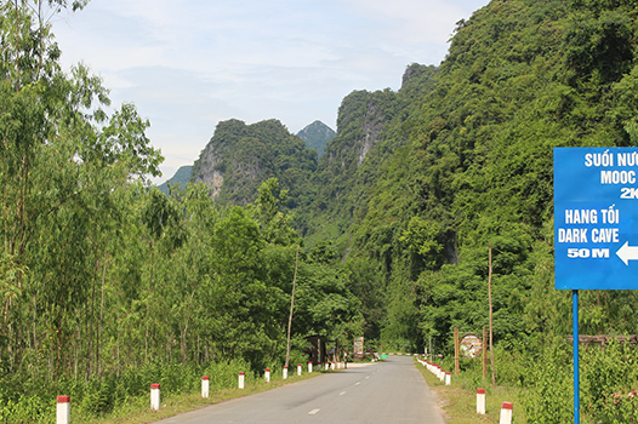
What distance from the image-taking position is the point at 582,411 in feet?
37.6

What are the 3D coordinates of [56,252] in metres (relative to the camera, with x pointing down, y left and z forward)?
(1.00, 6.46, 15.67)

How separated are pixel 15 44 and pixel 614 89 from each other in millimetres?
45869

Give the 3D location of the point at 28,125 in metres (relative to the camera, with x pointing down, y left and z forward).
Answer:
(-1.88, 6.29, 13.75)

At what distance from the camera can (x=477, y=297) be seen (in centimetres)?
3842

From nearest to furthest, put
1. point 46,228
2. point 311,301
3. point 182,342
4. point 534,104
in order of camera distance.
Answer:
1. point 46,228
2. point 182,342
3. point 311,301
4. point 534,104

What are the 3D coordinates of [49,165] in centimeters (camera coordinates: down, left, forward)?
(-108, 626, 1475)

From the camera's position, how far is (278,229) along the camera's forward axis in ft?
174

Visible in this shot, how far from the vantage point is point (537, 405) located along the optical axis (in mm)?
11175

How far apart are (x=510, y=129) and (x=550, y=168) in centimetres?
1251

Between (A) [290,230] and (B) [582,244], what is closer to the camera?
(B) [582,244]

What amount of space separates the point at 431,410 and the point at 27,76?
14.2m

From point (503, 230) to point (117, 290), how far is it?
34023 millimetres

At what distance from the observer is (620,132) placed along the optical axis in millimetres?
47739

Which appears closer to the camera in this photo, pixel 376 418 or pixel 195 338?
pixel 376 418

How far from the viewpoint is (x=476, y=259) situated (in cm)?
4160

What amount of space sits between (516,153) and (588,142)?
31.5ft

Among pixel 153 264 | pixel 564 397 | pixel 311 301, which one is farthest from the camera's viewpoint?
pixel 311 301

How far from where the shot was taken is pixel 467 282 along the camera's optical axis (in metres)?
39.4

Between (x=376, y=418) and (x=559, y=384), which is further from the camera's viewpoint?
(x=376, y=418)

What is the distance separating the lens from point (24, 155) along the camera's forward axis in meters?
14.3

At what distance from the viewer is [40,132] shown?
14316mm

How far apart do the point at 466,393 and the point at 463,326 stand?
42.7 feet
